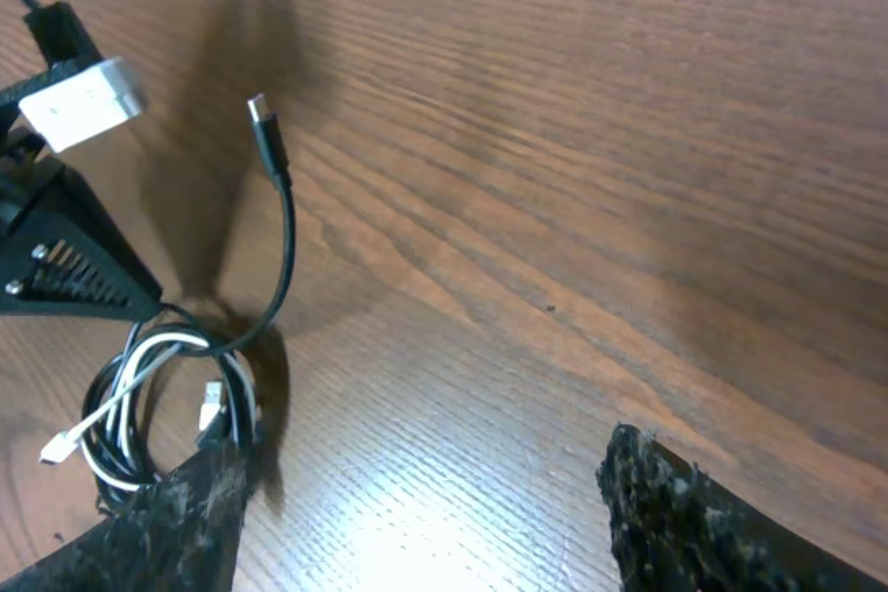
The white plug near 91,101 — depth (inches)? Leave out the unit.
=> 8.5
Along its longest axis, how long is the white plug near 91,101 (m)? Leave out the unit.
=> 0.044
